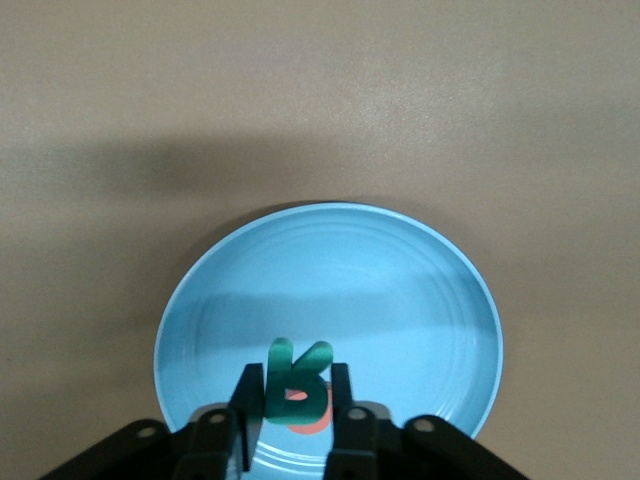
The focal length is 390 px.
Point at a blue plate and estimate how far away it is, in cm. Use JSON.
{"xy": [356, 277], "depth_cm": 22.6}
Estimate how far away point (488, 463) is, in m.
0.093
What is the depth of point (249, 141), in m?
0.209
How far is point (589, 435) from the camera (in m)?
0.269
